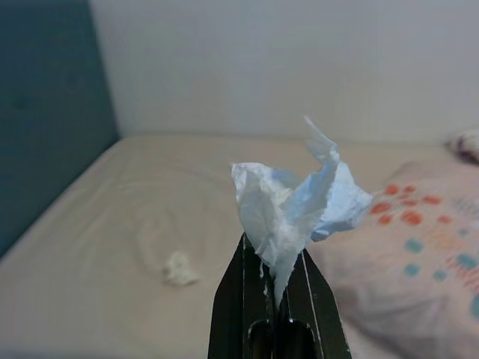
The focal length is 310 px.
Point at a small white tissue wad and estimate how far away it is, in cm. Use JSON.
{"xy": [287, 211], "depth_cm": 8.3}
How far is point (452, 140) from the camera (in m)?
1.113
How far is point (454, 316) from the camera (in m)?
0.404
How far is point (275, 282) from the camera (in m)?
0.076
